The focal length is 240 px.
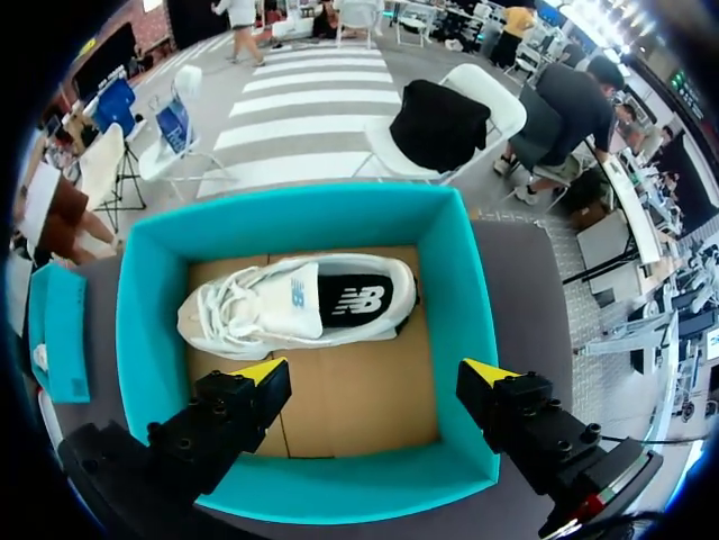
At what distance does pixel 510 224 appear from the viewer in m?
0.392

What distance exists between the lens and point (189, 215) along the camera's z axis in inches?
7.00

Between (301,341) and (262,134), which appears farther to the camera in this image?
(262,134)

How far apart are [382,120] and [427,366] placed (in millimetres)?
1001

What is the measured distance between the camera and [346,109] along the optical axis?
1.479 m

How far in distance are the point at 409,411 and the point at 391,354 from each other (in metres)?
0.082

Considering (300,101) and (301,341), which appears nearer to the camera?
(301,341)

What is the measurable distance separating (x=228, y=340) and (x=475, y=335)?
9.30 inches

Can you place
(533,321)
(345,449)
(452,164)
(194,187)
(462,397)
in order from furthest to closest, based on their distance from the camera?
(194,187)
(452,164)
(533,321)
(345,449)
(462,397)

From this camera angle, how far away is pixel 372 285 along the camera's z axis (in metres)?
0.268

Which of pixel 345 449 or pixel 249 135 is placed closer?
pixel 345 449

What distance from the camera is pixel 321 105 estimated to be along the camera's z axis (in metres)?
1.472

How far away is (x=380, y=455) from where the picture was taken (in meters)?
0.244

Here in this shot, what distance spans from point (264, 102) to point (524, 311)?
87.57 inches

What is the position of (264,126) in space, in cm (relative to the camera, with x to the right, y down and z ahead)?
(-81.5, -110.5, 134.6)

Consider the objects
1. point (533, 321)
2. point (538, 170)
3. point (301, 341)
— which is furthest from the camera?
point (538, 170)

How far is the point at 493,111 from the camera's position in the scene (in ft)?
2.102

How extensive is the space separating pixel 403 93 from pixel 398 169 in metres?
0.368

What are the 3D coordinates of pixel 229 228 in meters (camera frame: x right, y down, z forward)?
(-0.161, -0.053, 0.222)

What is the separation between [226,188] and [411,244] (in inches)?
53.90

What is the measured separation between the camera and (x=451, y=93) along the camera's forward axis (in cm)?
67.5

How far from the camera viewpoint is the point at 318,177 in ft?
4.114

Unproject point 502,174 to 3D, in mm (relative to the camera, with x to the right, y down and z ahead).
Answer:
(963, -769, 1483)
